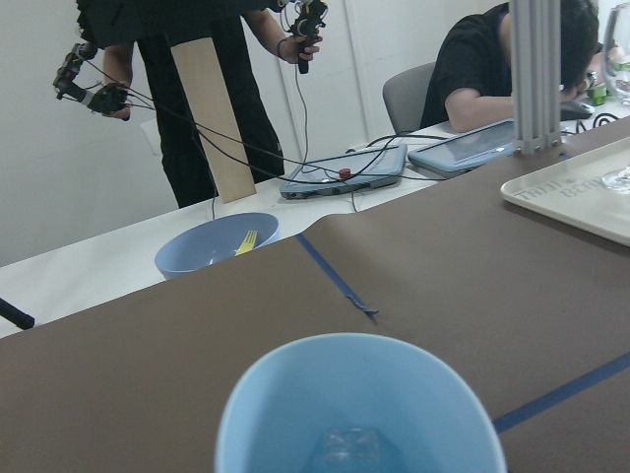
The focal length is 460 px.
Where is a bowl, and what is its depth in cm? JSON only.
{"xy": [213, 241], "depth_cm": 78.2}
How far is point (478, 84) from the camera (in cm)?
126.6
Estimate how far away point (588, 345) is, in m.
0.331
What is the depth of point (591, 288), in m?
0.387
